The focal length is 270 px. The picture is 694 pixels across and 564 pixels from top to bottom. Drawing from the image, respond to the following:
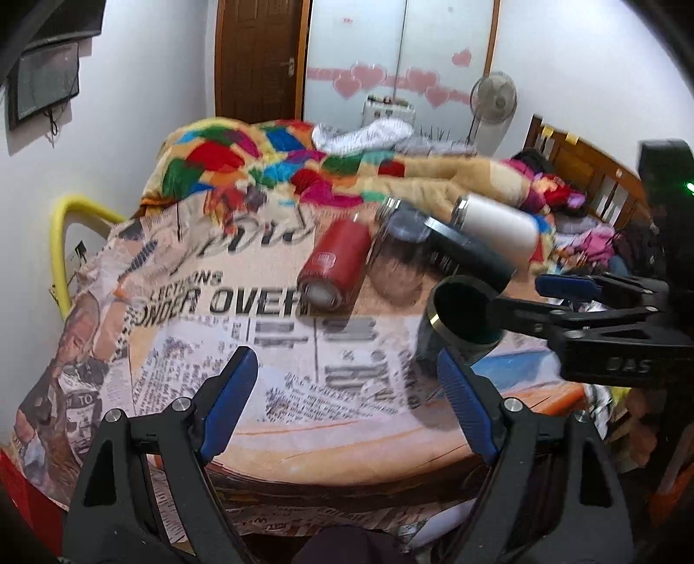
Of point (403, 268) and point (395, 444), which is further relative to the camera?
point (403, 268)

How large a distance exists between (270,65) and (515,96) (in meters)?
2.196

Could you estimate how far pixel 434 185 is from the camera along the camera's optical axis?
0.694 metres

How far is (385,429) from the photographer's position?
21.3cm

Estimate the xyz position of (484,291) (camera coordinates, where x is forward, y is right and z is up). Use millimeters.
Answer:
(219, 124, -11)

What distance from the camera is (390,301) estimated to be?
319 millimetres

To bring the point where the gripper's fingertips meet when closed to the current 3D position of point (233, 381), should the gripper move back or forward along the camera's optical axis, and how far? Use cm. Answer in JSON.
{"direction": "back", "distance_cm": 4.0}

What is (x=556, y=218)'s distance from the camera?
885mm

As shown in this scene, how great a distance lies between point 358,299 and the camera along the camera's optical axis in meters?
0.317

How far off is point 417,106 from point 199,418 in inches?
92.85

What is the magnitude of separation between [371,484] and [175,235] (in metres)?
0.627

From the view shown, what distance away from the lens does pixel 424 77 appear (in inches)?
63.86

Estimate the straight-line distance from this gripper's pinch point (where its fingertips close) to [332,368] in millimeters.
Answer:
135

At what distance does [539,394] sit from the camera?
0.768ft

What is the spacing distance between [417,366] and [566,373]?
0.615 ft

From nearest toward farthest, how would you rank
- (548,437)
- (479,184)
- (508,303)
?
(548,437) → (508,303) → (479,184)

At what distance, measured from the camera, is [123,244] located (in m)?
0.476

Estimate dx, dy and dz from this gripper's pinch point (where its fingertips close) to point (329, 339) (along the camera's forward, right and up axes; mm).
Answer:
(146, -18, -28)

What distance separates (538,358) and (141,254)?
760 mm

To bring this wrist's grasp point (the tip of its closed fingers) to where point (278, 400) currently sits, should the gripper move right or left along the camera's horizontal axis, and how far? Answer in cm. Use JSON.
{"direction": "left", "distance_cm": 6.4}

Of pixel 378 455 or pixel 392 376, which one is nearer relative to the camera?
pixel 378 455

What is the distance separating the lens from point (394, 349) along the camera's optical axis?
27.4 centimetres

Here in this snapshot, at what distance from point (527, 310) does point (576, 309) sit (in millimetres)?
78

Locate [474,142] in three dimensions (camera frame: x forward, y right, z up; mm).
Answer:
(1999, 1158, 1249)

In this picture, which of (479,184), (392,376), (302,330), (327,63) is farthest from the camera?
(327,63)

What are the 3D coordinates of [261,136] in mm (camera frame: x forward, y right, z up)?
(841, -314, 522)

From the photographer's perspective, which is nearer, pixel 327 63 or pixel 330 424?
pixel 330 424
